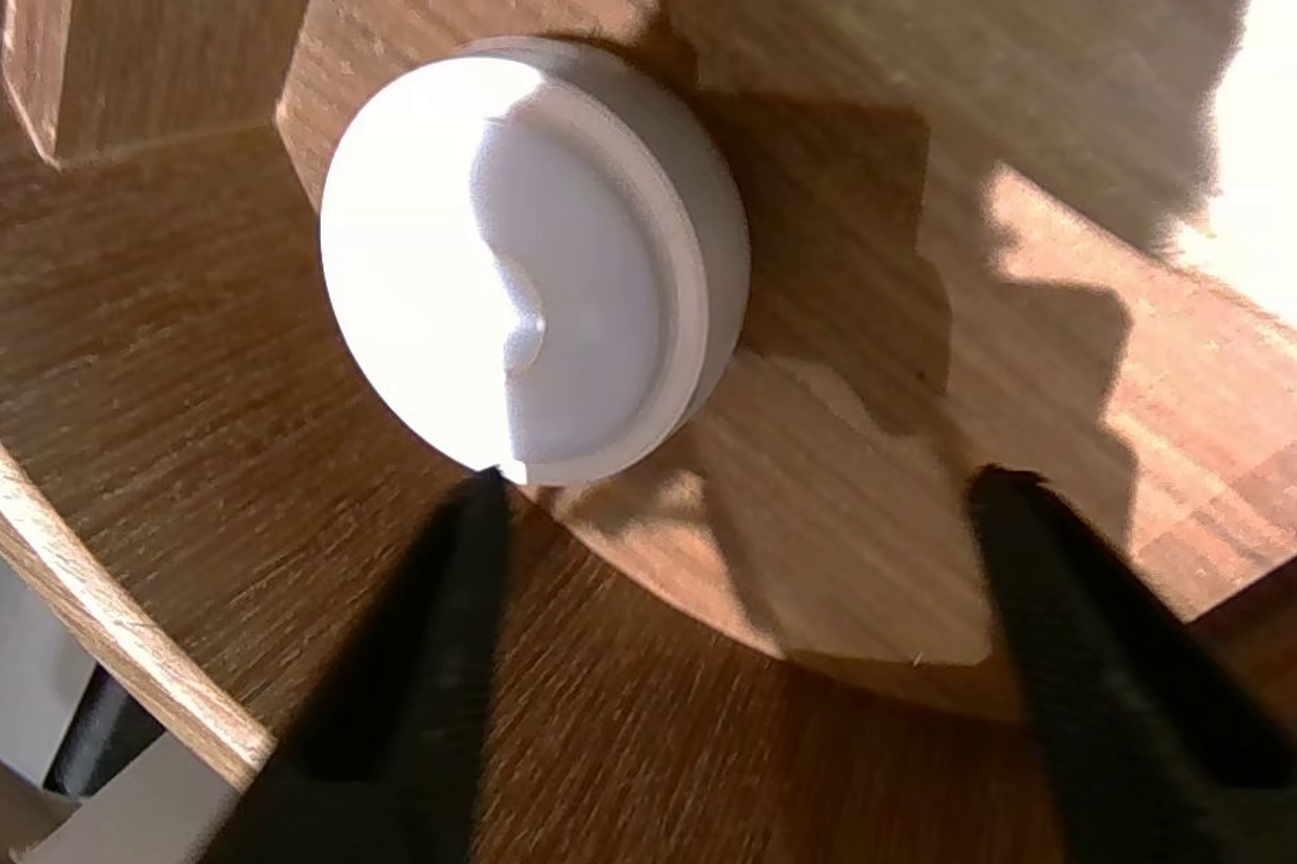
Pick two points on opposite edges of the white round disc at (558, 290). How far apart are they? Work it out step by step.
Actual size ≈ 7.4 cm
Opposite edges: (413, 68), (660, 446)
Size in the image = √((660 − 413)² + (446 − 68)²) = 452 px
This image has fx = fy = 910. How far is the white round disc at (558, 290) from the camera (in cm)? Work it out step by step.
Distance = focal length × actual size ÷ size in the image = 910 × 7.4 ÷ 452 = 14.9 cm
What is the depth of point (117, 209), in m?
0.185
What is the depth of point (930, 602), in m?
0.221
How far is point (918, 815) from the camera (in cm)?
21.1
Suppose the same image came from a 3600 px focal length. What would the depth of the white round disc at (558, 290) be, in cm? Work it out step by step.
Distance = focal length × actual size ÷ size in the image = 3600 × 7.4 ÷ 452 = 58.9 cm
